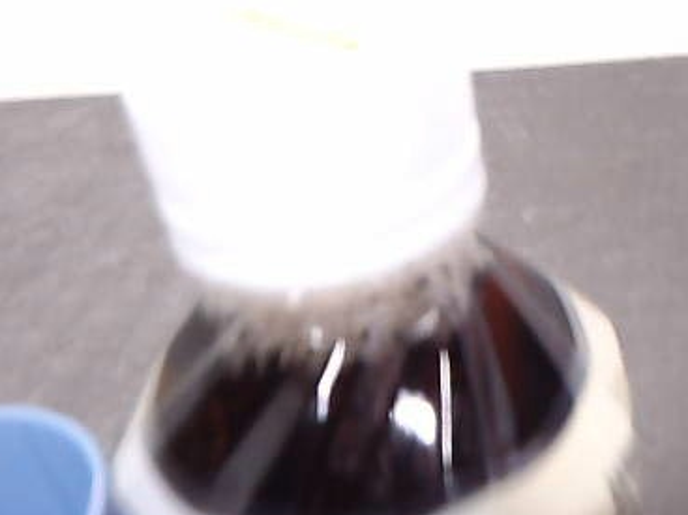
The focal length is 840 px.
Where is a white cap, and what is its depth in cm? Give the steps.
Position in the image: (312, 158)
Opposite edges: (285, 19), (332, 285)
Size in the image = sqrt((332 - 285)^2 + (285 - 19)^2) = 270 px
True size: about 2.8 cm
Distance = focal length * true size / size in the image = 840 * 2.8 / 270 = 8.7 cm
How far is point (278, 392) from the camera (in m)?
0.10
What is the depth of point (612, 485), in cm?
10.8
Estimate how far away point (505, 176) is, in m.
0.47
